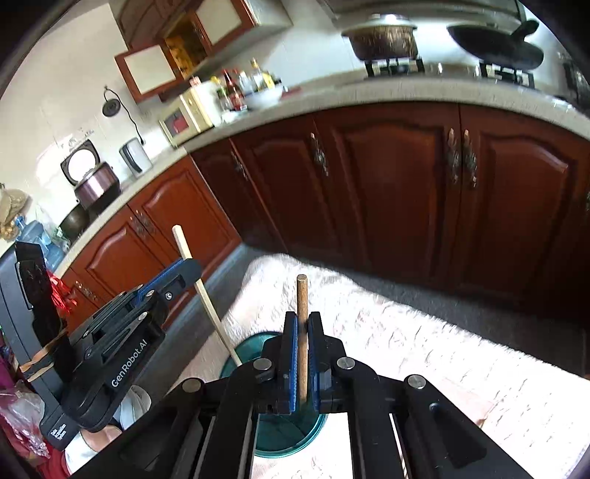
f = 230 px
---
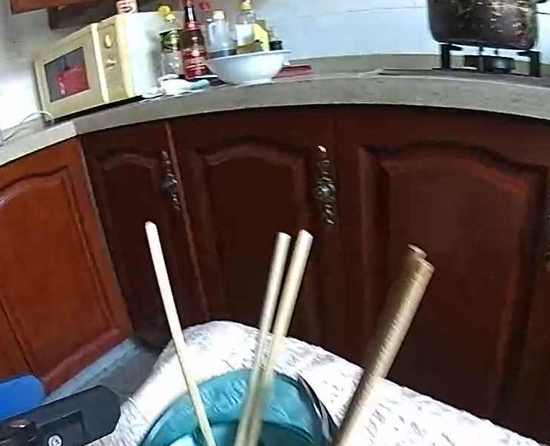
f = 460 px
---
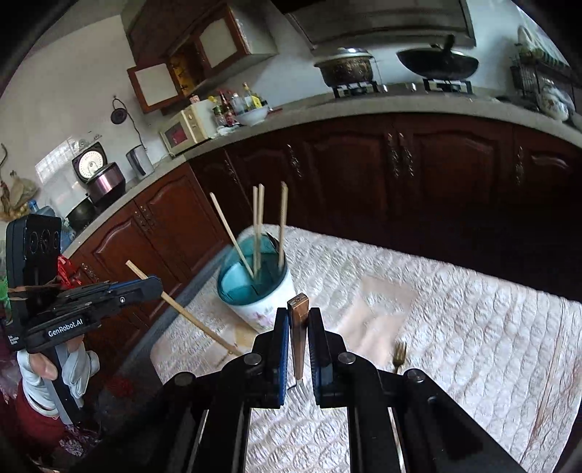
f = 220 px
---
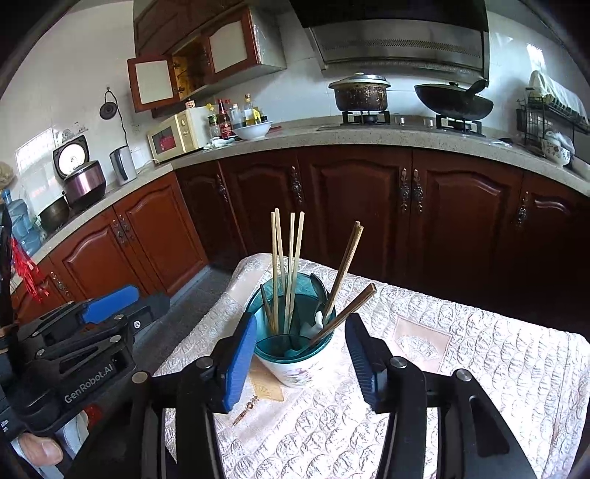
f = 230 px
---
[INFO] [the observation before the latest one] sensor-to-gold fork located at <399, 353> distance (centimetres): 28
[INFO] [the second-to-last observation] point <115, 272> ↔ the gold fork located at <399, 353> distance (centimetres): 134
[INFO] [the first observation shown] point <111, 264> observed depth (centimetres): 84
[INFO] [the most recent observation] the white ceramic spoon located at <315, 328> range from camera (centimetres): 28
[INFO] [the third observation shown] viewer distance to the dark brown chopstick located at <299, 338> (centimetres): 12
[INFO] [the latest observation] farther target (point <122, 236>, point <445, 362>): point <122, 236>
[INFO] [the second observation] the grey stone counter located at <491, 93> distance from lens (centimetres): 59
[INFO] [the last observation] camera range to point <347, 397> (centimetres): 29
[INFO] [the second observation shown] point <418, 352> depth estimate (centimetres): 82
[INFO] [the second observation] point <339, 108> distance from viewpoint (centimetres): 76
